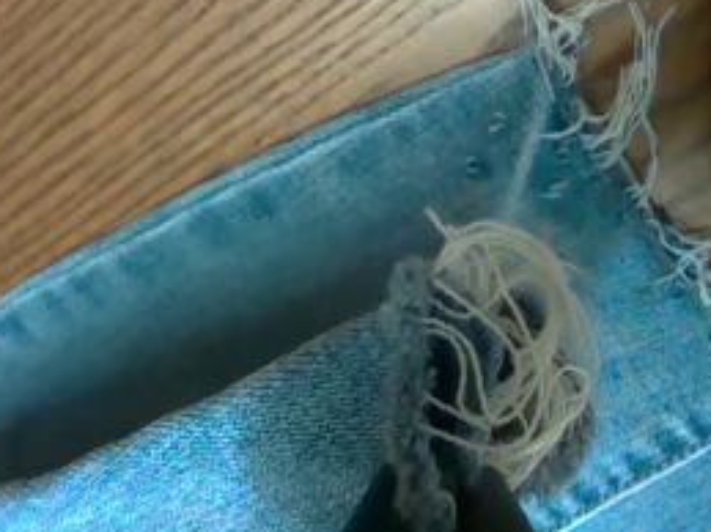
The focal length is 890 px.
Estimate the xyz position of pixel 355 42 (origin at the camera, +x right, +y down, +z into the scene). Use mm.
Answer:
(0, -49, 191)

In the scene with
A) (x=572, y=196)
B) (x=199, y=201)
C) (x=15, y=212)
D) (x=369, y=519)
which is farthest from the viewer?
(x=15, y=212)

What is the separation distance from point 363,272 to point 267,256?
2.4 centimetres

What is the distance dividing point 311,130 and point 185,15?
3.8 cm

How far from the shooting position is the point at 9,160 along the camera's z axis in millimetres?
235

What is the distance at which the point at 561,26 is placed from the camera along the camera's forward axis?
0.574 ft

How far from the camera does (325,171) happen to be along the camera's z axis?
204 mm

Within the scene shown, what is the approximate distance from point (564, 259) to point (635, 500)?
6.4cm

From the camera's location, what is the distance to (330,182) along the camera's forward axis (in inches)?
8.08

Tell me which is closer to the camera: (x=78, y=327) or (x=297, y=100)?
(x=297, y=100)

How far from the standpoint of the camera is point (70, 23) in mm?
212

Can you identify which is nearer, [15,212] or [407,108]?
[407,108]

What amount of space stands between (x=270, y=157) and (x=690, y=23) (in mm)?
98

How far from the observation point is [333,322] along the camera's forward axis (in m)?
0.220

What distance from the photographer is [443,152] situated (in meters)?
0.193

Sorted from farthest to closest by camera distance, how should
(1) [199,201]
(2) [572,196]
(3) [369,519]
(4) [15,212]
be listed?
(4) [15,212] > (1) [199,201] > (2) [572,196] > (3) [369,519]

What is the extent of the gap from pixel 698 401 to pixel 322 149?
0.330 ft

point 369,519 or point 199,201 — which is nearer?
point 369,519

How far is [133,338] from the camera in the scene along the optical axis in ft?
0.797

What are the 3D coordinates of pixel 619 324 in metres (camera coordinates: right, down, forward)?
(0.057, 0.013, 0.190)

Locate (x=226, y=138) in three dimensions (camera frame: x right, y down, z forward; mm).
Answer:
(-30, -30, 212)

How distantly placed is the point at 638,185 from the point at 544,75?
31mm

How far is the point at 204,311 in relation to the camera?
0.232 meters
